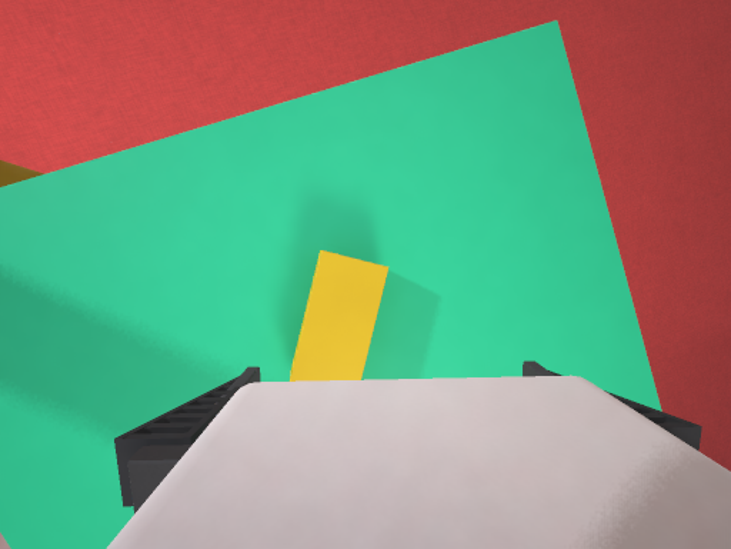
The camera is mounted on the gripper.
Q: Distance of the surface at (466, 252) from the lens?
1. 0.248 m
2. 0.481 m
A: 1.
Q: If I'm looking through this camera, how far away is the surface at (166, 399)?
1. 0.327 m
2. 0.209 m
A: 2.
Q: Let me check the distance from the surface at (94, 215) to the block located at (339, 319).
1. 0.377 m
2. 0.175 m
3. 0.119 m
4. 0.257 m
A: 2.
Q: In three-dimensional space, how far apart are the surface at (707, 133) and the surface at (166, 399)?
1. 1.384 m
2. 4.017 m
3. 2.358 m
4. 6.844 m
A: 3.
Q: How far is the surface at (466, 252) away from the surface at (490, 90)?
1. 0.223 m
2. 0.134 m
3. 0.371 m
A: 2.
